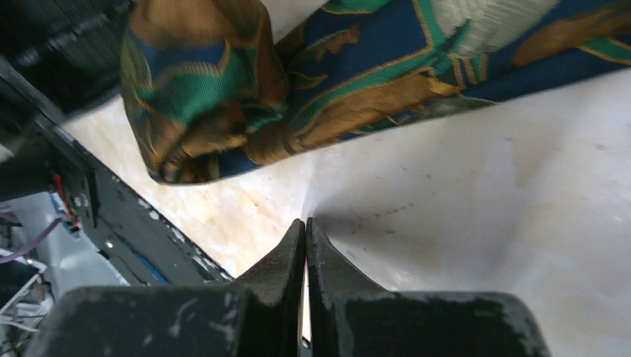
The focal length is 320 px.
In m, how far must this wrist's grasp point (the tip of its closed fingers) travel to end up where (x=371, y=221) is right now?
0.033

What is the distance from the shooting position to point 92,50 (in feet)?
0.375

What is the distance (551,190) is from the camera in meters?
0.090

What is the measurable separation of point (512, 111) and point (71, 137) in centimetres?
37.4

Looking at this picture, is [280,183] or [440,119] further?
[280,183]

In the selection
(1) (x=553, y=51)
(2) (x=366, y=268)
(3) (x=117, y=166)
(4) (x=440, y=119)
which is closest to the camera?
(1) (x=553, y=51)

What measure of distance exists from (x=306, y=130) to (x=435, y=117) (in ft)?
0.157

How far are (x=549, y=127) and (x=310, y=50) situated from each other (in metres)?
0.081

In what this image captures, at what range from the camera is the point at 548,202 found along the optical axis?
9.2 centimetres

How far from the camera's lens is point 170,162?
11.5cm

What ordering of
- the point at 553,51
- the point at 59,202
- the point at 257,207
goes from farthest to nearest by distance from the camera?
the point at 59,202 → the point at 257,207 → the point at 553,51

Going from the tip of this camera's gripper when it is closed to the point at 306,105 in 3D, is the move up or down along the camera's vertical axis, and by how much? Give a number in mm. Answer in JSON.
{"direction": "up", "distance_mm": 49}

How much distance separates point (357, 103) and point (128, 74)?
0.074 meters

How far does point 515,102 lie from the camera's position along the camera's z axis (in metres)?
0.089

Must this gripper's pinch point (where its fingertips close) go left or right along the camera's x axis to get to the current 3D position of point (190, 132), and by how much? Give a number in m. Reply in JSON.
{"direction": "left", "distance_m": 0.036}

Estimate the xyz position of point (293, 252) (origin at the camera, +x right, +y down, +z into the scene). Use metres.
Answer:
(-0.007, 0.022, 0.100)

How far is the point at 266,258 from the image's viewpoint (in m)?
0.096

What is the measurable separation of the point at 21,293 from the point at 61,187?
1.318 ft

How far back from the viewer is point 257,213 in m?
0.173

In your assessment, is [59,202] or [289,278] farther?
[59,202]

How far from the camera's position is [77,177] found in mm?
312

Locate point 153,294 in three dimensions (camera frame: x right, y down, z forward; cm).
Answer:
(-1.7, 1.2, 3.3)

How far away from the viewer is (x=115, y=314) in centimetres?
3.1

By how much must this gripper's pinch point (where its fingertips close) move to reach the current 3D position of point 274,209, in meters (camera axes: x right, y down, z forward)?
(-0.017, -0.006, 0.015)

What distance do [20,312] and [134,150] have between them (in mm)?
637

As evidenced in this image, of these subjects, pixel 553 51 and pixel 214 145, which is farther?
pixel 214 145

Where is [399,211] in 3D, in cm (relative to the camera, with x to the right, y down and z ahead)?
(3.2, 1.2, 12.1)
